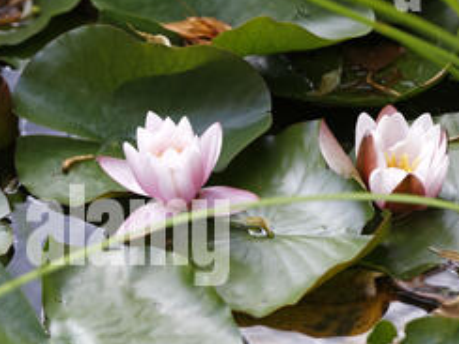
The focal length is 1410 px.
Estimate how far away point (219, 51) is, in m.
1.084
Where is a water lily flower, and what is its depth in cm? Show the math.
Position in the image: (172, 172)
Edges: (108, 173), (254, 194)
Size in the image = sqrt((254 - 108)**2 + (194 - 173)**2) = 148 px
Real size ~ 10.7 cm
Depth = focal length * real size / size in the image = 1410 * 10.7 / 148 = 101.9 cm
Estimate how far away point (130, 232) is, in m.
0.989
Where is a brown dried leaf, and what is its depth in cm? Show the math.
Position in the image: (198, 29)
Edges: (164, 27), (230, 29)
Size in the image = sqrt((230 - 164)**2 + (29 - 27)**2) = 66 px
Real size ~ 5.3 cm
Depth = focal length * real size / size in the image = 1410 * 5.3 / 66 = 113.2 cm
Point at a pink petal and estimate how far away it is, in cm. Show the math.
Position in the image: (224, 198)
Edges: (194, 202), (258, 198)
Size in the image = sqrt((258 - 194)**2 + (202 - 198)**2) = 64 px
Real size ~ 4.7 cm
Depth = focal length * real size / size in the image = 1410 * 4.7 / 64 = 103.5 cm
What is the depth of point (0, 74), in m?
1.206
